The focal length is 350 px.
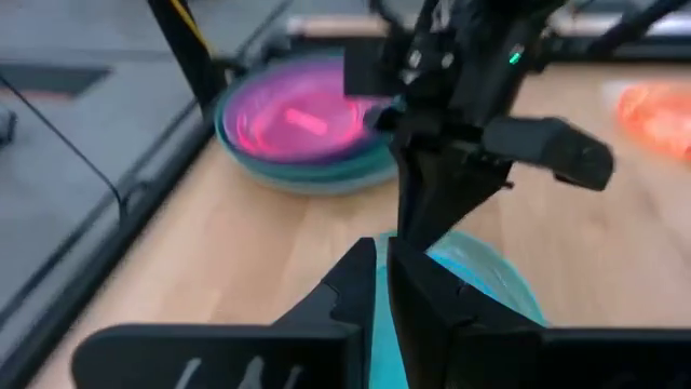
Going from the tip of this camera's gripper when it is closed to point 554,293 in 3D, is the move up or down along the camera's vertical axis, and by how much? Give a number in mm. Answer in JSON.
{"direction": "down", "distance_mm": 56}

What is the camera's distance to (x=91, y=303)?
0.30m

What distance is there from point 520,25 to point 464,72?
40 mm

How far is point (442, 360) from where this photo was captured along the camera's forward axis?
0.207 feet

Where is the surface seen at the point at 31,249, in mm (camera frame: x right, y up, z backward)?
(-1441, -232, -1575)

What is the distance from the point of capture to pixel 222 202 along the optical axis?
1.230 feet

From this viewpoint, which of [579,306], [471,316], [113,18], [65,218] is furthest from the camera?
[113,18]

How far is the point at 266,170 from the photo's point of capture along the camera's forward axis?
356 millimetres

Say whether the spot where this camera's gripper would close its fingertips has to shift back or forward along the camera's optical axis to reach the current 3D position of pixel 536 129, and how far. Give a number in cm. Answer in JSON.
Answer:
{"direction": "forward", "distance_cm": 3.5}

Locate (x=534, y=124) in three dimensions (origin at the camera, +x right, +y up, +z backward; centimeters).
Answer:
(7.8, 3.1, -14.6)

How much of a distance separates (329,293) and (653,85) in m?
0.57

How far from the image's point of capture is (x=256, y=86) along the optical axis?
44.7 cm

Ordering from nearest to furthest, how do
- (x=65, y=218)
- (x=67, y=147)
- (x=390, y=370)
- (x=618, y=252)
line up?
1. (x=390, y=370)
2. (x=618, y=252)
3. (x=65, y=218)
4. (x=67, y=147)

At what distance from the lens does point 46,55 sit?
3.08 meters

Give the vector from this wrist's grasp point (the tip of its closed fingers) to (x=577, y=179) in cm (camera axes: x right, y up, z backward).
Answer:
(9.1, 2.7, -4.4)

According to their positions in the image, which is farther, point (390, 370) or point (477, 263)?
point (477, 263)

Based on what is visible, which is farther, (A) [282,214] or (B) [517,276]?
(A) [282,214]

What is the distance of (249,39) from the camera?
9.663 ft

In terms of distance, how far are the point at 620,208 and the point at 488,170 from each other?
0.21 meters

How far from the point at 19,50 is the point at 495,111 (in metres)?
4.53

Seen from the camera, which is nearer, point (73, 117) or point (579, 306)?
point (579, 306)

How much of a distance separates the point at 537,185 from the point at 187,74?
161.7 centimetres

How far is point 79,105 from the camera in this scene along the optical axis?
96.04 inches

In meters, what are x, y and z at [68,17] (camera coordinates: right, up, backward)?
(-3.021, 1.946, -3.737)

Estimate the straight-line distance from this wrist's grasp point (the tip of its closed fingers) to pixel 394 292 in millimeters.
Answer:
16

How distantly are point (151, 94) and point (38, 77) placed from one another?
3.941 ft

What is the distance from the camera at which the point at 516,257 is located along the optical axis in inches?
11.82
